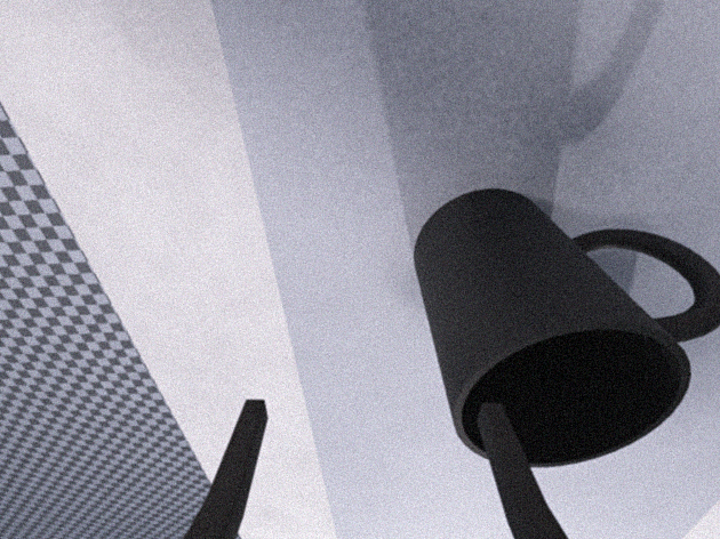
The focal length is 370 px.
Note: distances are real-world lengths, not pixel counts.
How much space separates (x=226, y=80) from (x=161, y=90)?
0.031 m

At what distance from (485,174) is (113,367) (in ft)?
5.531

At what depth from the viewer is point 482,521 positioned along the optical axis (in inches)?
16.21

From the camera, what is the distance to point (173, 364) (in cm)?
27.1

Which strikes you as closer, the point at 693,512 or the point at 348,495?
the point at 348,495

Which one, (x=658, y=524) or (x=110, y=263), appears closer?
(x=110, y=263)

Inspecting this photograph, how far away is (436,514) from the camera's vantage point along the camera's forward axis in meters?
0.402

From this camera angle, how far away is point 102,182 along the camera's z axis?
0.195 m

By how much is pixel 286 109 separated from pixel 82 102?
9.6 centimetres

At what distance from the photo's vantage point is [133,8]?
154mm

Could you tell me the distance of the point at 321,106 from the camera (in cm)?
17.5

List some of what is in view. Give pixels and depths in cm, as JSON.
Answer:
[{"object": "mug", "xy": [540, 292], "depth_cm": 12.3}]

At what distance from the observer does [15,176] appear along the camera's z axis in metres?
1.026

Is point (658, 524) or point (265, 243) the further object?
point (658, 524)

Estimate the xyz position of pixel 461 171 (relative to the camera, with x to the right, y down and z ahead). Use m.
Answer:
(0.053, -0.051, 0.193)

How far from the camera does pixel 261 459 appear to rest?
0.341 meters

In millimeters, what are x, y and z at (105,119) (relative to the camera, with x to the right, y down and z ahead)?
(-123, -73, 177)

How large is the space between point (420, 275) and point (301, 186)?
0.262ft
